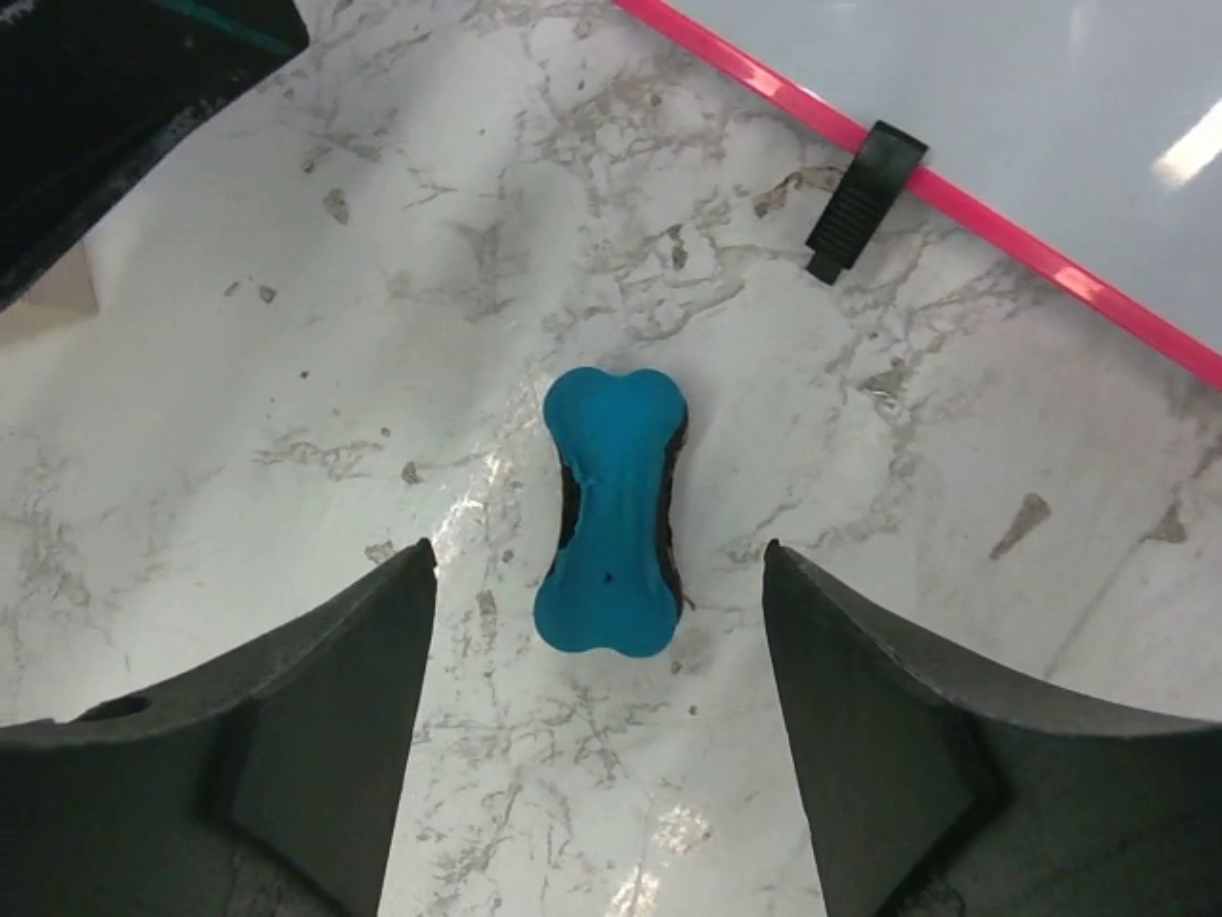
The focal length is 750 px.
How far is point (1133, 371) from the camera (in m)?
0.194
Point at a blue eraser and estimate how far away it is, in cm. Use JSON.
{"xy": [608, 593], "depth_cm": 18.9}
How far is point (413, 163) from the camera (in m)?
0.219
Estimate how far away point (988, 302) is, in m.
0.199
